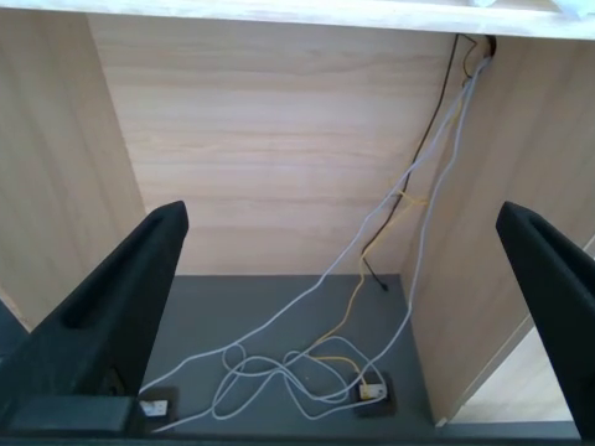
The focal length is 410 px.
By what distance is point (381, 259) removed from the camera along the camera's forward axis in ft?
4.077

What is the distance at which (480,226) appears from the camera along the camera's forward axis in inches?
32.11

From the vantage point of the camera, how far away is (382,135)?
0.952 m

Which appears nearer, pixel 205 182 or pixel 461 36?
pixel 461 36

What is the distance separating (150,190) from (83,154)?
28.2 cm

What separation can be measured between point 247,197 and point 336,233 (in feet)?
0.891

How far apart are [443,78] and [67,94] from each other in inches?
27.31

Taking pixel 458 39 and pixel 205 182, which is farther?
pixel 205 182

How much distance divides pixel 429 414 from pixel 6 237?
97.1 cm

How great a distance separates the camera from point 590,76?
1.782ft

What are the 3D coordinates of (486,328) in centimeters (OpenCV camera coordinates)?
(36.6, 20.6, 79.2)

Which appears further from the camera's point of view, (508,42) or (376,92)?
(376,92)

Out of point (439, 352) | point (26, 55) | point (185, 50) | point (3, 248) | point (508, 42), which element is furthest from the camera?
point (439, 352)

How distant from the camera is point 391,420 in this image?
1027mm

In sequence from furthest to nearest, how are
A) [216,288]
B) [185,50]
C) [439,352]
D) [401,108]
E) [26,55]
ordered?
[216,288]
[439,352]
[401,108]
[185,50]
[26,55]

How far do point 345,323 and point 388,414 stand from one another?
25.7cm

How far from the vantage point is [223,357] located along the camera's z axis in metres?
1.112

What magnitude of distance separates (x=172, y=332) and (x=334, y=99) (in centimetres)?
73.8

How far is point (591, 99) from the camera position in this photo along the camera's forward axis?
540mm

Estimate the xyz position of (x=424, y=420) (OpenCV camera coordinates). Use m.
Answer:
(0.320, 0.496, 1.029)

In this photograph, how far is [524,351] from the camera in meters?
0.707

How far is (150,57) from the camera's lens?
0.824m

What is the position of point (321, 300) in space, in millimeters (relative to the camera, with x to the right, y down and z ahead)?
(75, 232, 1225)
